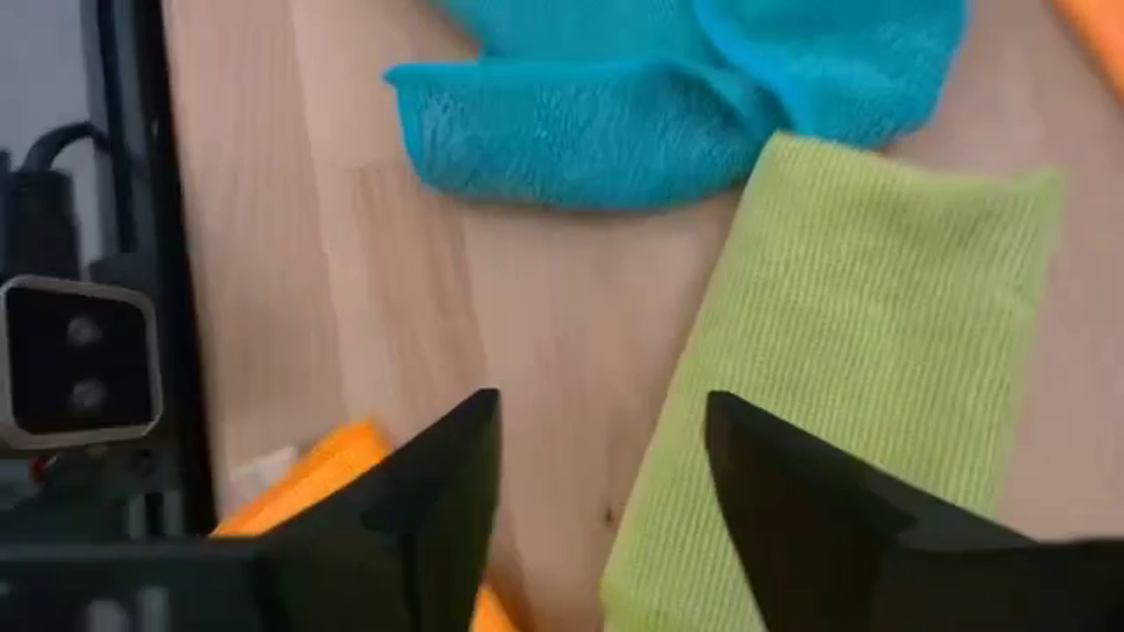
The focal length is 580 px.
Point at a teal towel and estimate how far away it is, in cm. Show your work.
Pixel: (615, 111)
Endpoints: (399, 104), (933, 104)
Apparent span = 933 - 399 = 534 px
Physical span ≈ 15.2 cm
Distance = focal length × physical span / apparent span = 580 × 15.2 / 534 = 16.5 cm
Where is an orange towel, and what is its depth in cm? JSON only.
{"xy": [353, 448], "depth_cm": 17.7}
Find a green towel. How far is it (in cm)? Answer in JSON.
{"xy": [864, 323], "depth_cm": 14.4}
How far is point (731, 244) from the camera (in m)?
0.16
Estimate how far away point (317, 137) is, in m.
0.20
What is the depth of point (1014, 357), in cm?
13.4
